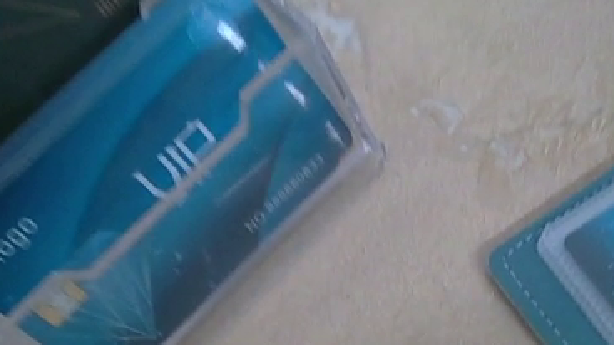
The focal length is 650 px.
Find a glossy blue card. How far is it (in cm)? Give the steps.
Location: (146, 185)
Opposite edges: (12, 316), (286, 51)
Apparent size = √((286 − 12)² + (316 − 51)²) = 381 px
Actual size ≈ 8.8 cm
Depth = focal length × actual size ÷ apparent size = 650 × 8.8 ÷ 381 = 15.0 cm
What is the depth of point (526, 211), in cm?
17.6
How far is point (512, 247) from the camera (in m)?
0.168
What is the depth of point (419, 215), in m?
0.180
